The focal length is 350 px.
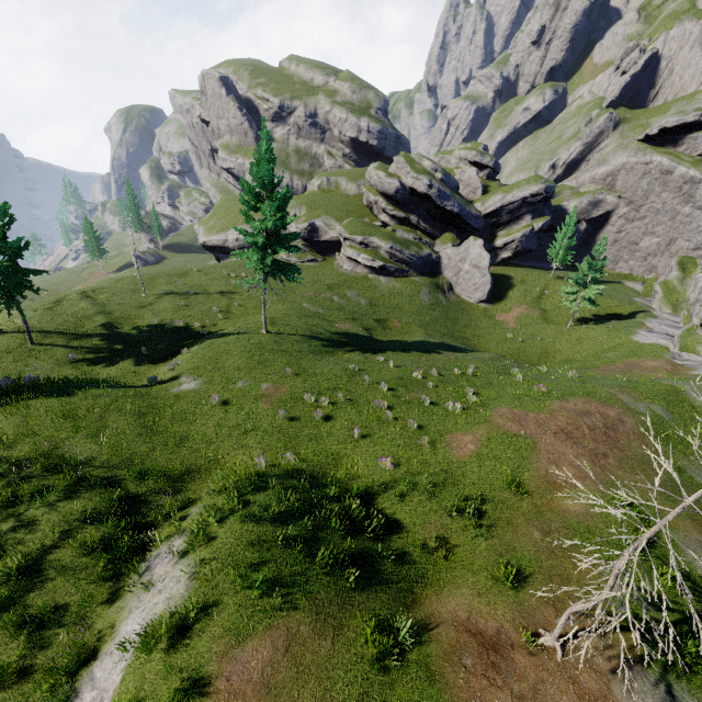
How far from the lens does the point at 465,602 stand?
34.1ft

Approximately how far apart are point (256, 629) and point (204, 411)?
12531 mm

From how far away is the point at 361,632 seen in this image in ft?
30.5

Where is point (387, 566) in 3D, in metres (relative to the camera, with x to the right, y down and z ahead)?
(1.24, 7.29, 11.87)

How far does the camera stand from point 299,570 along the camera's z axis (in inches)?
414

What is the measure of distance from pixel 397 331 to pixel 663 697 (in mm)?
32525

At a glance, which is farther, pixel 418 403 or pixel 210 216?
pixel 210 216

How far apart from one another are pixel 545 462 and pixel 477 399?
516cm

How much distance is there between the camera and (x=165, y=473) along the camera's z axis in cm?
1552

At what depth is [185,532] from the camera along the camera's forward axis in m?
12.3

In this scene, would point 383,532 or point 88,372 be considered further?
point 88,372

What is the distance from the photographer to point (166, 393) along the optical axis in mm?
20703

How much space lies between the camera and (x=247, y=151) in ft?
225

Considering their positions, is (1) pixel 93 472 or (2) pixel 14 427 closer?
(1) pixel 93 472

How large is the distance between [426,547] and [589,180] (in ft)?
234

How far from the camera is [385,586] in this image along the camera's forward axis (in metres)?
11.1

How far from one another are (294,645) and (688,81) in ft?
334

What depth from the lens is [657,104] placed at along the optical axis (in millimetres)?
68125

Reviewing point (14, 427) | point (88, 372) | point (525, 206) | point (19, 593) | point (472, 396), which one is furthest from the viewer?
point (525, 206)

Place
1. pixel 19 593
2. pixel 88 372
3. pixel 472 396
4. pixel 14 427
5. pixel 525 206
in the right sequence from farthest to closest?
pixel 525 206
pixel 88 372
pixel 472 396
pixel 14 427
pixel 19 593

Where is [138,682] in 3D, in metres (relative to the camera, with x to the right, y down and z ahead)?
(-4.84, 7.57, 8.01)

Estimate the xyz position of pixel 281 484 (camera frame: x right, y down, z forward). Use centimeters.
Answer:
(-282, 540, 1423)

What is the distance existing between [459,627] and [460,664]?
966mm
